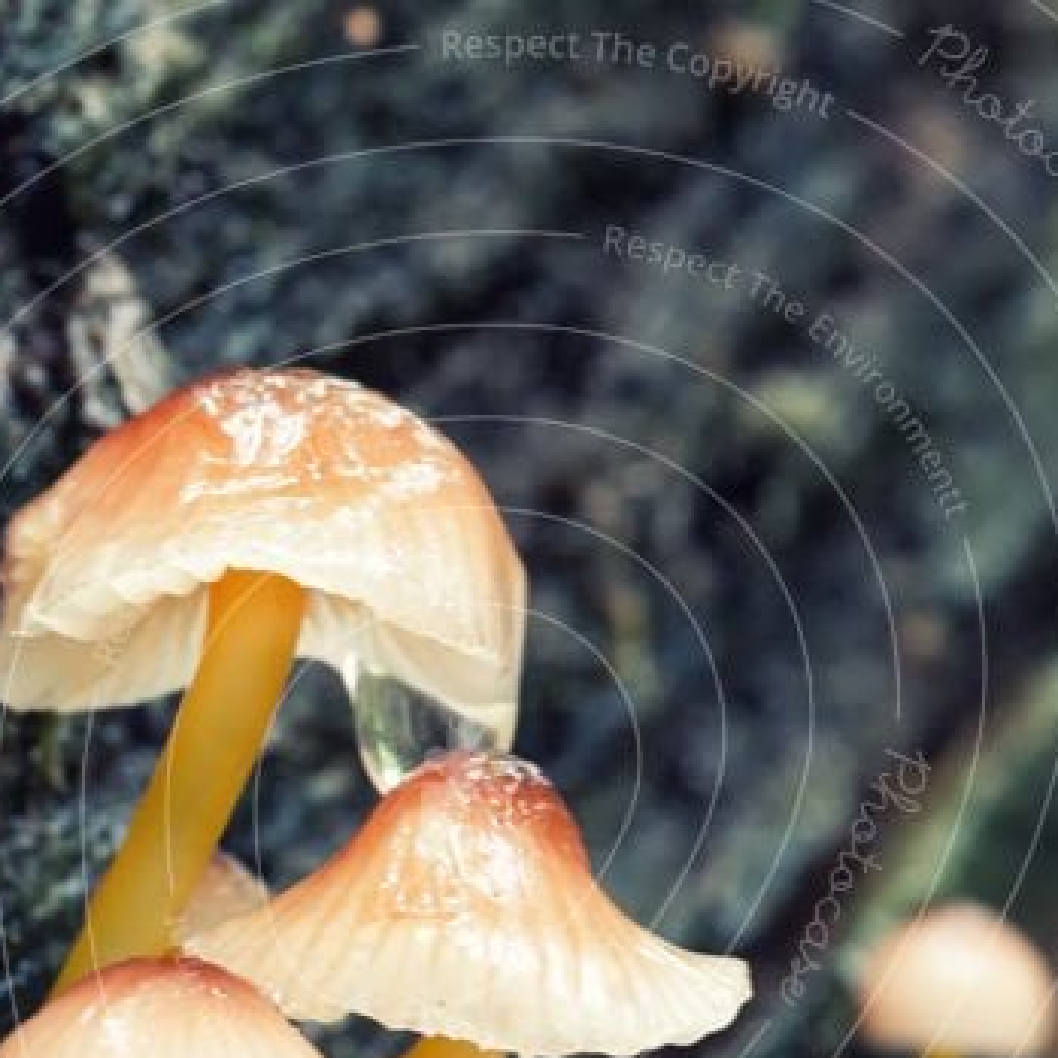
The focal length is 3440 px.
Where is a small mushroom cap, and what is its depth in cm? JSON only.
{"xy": [480, 929], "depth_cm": 12.7}
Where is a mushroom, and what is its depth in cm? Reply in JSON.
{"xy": [253, 592], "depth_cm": 13.3}
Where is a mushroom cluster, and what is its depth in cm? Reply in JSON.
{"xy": [201, 932], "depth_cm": 13.3}
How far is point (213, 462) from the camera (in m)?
0.125
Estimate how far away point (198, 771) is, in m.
0.132
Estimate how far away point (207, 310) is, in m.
0.165
